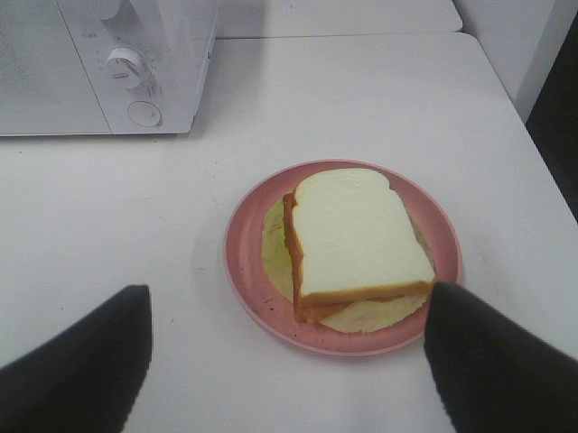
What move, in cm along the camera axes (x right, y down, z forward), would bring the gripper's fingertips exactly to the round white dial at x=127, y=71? (-15.9, -15.7, 32.8)
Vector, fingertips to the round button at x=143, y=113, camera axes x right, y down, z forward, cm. (-16.4, -12.7, 38.7)
